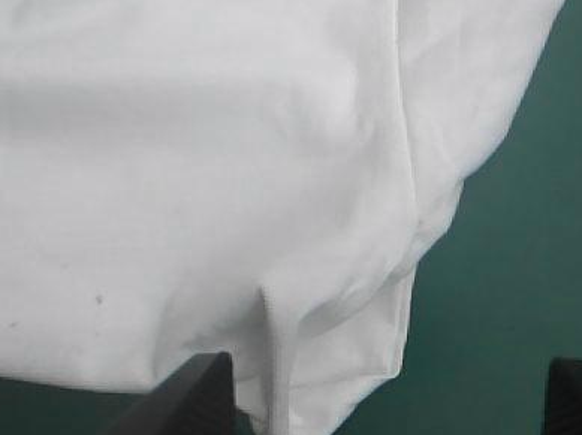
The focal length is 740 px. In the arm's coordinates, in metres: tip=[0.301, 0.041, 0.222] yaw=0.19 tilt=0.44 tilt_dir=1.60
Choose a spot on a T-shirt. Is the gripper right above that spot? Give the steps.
T-shirt: at (201, 114)
Going straight down, the gripper lands at: (355, 335)
Offset right in the image ≈ -0.053 m
Offset up in the image ≈ 0.073 m
Image right, in the arm's axes = (cos(yaw), sin(yaw)) = (cos(0.19), sin(0.19)) = (0.982, 0.189)
Image up, in the arm's axes = (-sin(yaw), cos(yaw)) = (-0.189, 0.982)
Move = offset right × image right + offset up × image up = -0.053 × (0.982, 0.189) + 0.073 × (-0.189, 0.982) = (-0.066, 0.062) m
Goal = tip + move = (0.301, 0.041) + (-0.066, 0.062) = (0.235, 0.103) m
Distance to move = √((-0.066)² + 0.062²) = 0.091 m
Lined up (within 0.02 m)? 0.091 ≥ 0.02, so no
